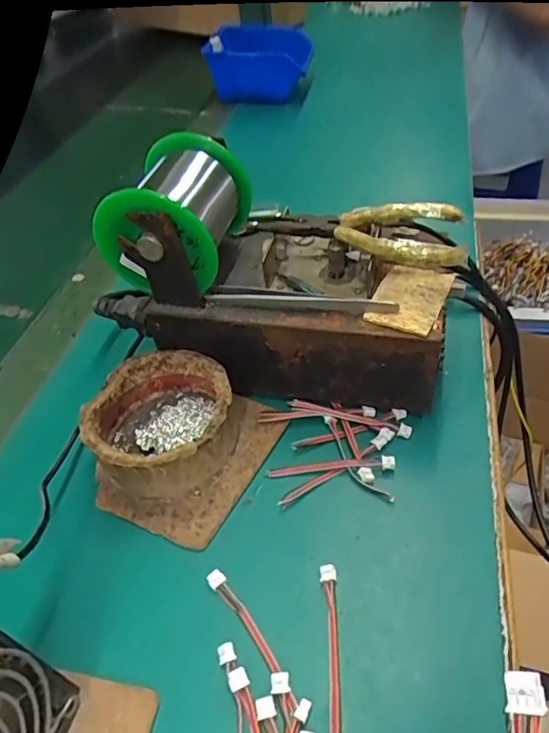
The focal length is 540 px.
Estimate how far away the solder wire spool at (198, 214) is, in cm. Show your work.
Opposite edges: (236, 158), (123, 279)
Physical size ≈ 10.0 cm
Apparent size = √((236 - 123)² + (279 - 158)²) = 166 px
Distance from the camera = focal length × physical size / apparent size = 540 × 10.0 / 166 = 32.5 cm
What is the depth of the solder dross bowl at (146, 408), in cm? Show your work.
Opposite edges: (81, 408), (228, 408)
Physical size ≈ 8.8 cm
Apparent size = 228 - 81 = 147 px
Distance from the camera = focal length × physical size / apparent size = 540 × 8.8 / 147 = 32.3 cm
